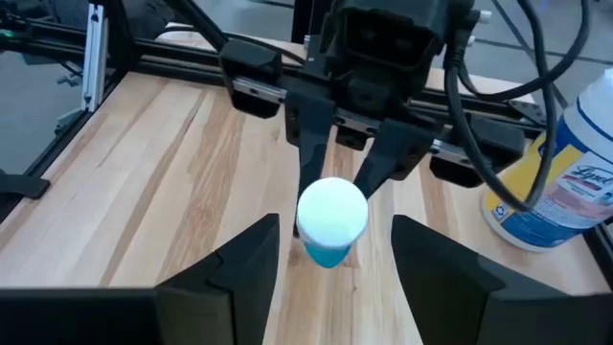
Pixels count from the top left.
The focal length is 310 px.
[request] What's the distance between the gripper's fingertips and the white cap? In centimetres, please. Format: JSON
[reply] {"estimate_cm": 1.3}
